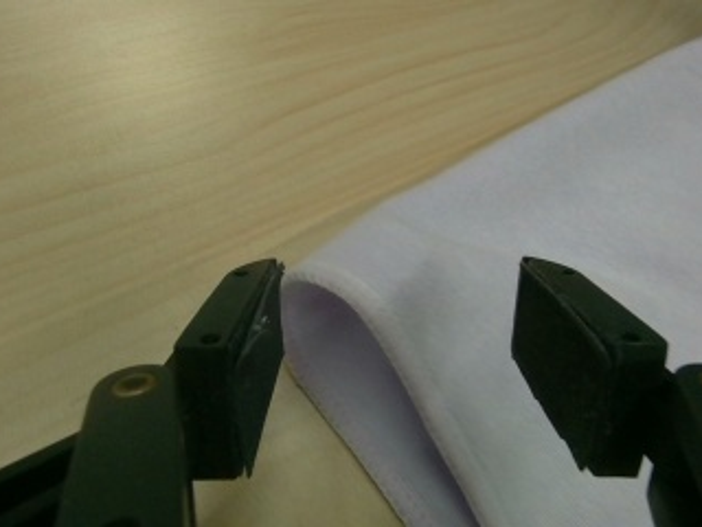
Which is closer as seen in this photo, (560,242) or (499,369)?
(499,369)

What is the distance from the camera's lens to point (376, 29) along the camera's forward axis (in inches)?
9.60

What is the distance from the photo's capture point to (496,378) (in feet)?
0.455

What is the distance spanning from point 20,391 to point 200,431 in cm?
8.0

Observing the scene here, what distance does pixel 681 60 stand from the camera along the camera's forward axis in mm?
276

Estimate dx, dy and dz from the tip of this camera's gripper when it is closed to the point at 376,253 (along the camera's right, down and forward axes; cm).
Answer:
(-0.2, -1.1, 3.4)

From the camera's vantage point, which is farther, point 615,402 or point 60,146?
point 60,146

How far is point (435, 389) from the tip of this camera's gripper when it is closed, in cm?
2.7

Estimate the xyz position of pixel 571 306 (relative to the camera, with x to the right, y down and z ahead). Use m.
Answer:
(0.038, 0.007, 0.081)

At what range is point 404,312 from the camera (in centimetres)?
13.0

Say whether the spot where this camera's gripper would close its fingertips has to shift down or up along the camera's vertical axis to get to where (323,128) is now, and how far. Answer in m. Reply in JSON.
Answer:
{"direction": "up", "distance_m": 0.063}

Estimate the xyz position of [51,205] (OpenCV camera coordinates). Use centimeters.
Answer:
(-9.5, -1.8, 15.0)

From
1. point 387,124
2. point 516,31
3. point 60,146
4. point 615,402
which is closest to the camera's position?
point 615,402

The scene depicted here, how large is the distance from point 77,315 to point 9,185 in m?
0.052

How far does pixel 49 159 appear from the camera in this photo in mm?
159

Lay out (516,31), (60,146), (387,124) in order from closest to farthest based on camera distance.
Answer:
(60,146) → (387,124) → (516,31)

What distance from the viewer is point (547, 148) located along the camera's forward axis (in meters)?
0.212

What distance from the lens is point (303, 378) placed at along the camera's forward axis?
0.128m

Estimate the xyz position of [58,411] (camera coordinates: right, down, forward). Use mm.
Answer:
(-75, 38, 121)

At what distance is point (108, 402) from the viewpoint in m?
0.063

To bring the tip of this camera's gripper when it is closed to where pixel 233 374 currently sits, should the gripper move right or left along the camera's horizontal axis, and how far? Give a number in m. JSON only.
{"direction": "left", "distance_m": 0.028}

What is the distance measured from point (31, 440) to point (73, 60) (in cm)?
14.3

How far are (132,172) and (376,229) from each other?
86 mm

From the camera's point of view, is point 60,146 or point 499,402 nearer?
point 499,402

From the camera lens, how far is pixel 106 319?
13.6 centimetres

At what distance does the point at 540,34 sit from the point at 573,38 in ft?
0.083

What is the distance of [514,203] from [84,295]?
6.15 inches
